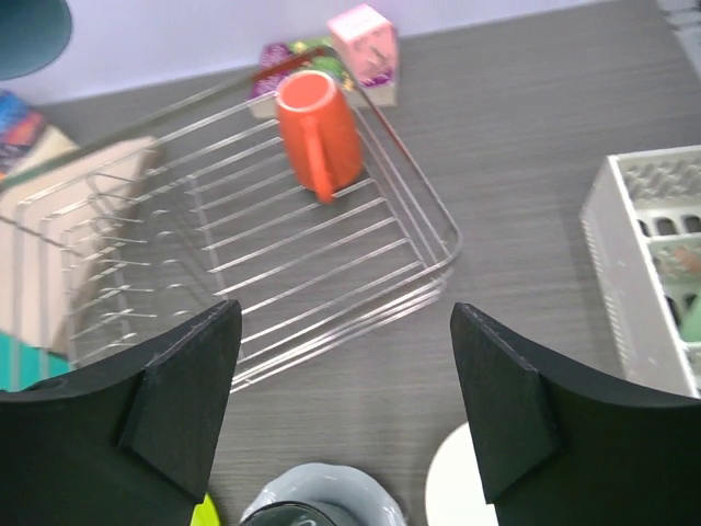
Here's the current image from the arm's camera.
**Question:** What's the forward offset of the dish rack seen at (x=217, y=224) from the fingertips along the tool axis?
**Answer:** 28.6 cm

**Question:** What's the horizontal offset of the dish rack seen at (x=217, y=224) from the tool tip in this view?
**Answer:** left 16.2 cm

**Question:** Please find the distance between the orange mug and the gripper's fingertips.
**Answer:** 29.2 cm

